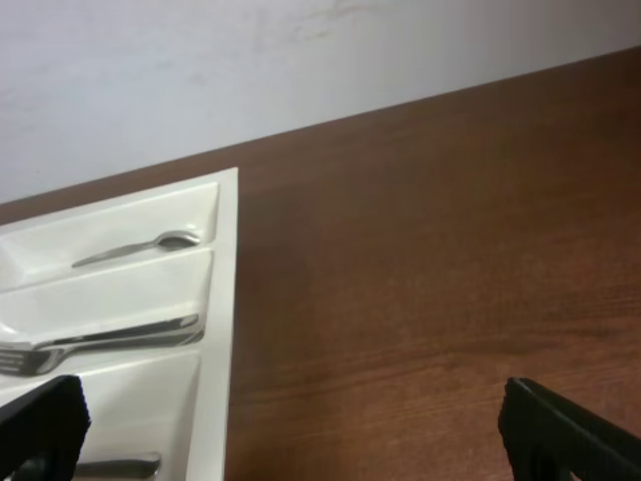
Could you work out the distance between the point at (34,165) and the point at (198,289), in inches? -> I'd say 16.1 inches.
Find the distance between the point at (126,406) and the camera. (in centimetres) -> 27.5 centimetres, roughly.
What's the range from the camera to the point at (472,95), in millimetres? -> About 592 millimetres from the camera.
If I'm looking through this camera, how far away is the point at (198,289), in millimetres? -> It's roughly 349 millimetres from the lens.
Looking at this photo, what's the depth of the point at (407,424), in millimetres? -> It's about 252 millimetres away.
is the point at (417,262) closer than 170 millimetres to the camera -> no
